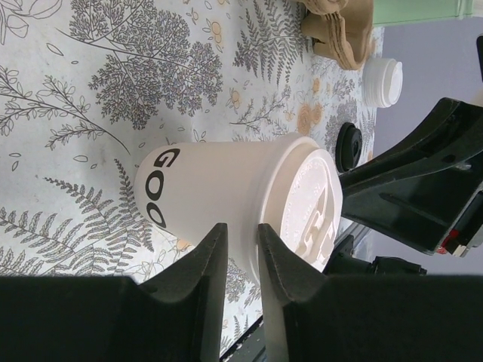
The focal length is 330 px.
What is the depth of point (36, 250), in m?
0.177
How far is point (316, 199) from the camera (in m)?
0.188
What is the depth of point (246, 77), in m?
0.310
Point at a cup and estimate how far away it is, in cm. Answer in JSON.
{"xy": [241, 184], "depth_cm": 16.1}
